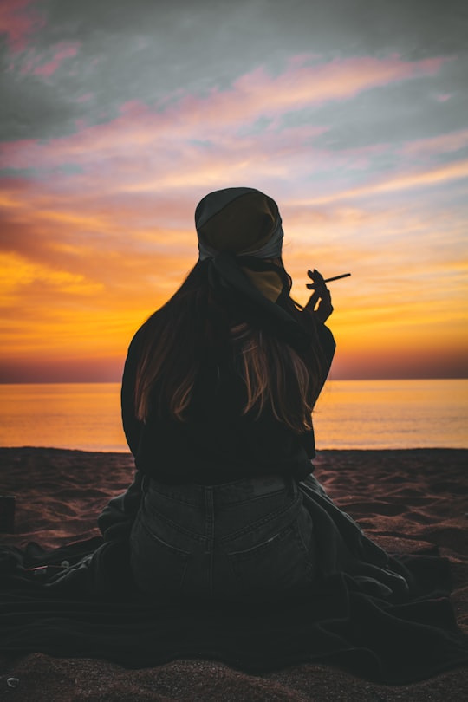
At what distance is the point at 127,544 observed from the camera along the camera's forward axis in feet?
8.15

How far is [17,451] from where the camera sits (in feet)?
31.9

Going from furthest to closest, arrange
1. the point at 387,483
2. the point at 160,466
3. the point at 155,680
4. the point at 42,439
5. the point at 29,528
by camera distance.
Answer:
the point at 42,439 > the point at 387,483 > the point at 29,528 > the point at 160,466 > the point at 155,680

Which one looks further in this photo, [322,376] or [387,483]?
[387,483]

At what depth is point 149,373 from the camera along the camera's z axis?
2.28 m

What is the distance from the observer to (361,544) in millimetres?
2588

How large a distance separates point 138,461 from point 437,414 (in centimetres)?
2632

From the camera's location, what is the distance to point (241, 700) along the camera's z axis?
1707 mm

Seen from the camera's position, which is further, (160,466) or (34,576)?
(34,576)

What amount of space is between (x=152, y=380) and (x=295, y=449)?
2.15 ft

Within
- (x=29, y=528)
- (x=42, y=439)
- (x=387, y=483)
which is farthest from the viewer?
(x=42, y=439)

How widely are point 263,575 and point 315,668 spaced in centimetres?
36

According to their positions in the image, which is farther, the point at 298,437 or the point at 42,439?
the point at 42,439

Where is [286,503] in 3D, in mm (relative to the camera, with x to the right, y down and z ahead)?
(209, 606, 2211)

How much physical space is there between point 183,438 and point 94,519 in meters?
2.84

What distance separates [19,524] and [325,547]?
295 cm

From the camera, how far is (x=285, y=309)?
2406mm

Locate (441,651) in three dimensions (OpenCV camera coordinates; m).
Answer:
(0.76, 1.11, 2.04)

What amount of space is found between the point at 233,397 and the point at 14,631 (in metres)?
1.26

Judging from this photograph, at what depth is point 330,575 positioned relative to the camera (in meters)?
2.30

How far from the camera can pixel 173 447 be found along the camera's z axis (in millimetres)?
2160

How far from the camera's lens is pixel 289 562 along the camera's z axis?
2.19 meters

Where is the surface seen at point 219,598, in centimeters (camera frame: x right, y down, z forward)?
(-6, 97, 217)
